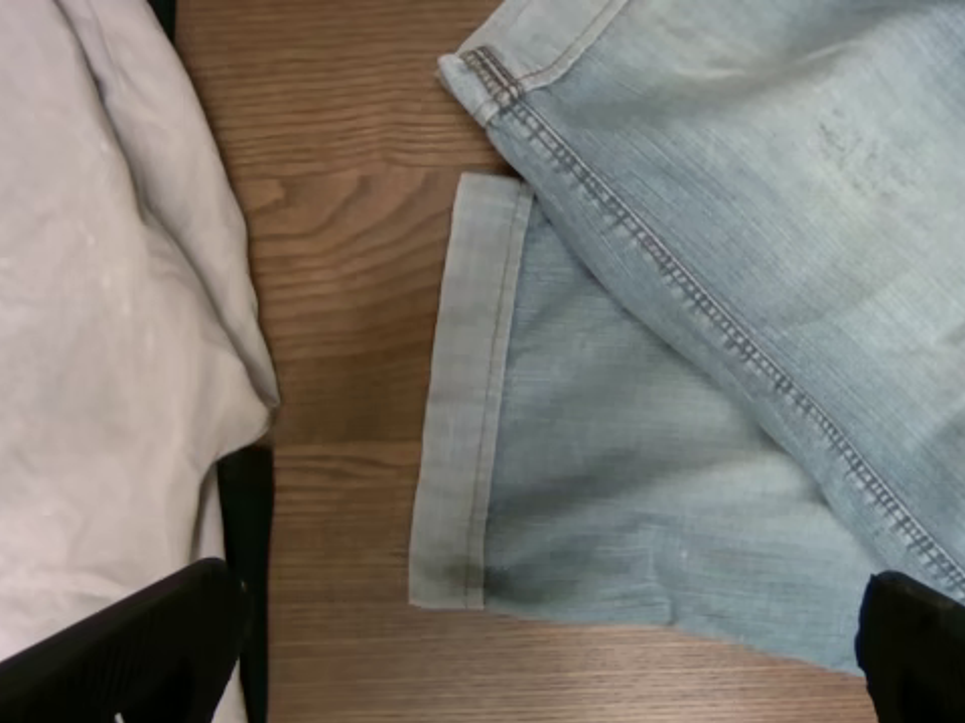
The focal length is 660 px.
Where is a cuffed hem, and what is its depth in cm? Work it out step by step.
Pixel: (494, 200)
Edge pixels: (442, 607), (494, 177)
Apparent span = sqrt((494 - 442)^2 + (607 - 177)^2) = 433 px
Real span: about 20.4 cm
Depth = focal length * real span / apparent span = 660 * 20.4 / 433 = 31.1 cm
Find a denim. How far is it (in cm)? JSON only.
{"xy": [865, 188], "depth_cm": 29.6}
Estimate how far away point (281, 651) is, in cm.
31.7
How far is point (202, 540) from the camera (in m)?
0.28
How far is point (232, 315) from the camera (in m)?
0.28
